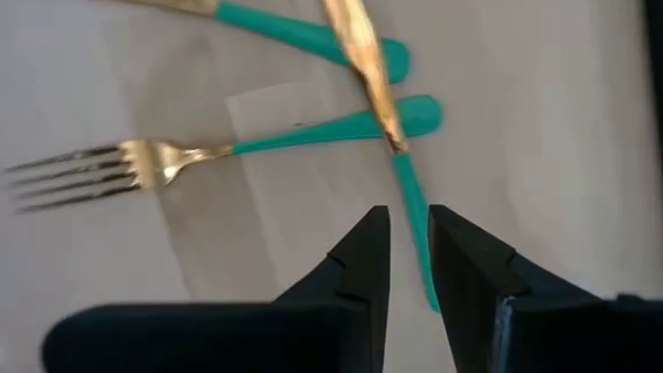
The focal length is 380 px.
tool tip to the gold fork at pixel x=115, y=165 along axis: 8 centimetres
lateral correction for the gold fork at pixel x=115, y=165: left by 14 centimetres
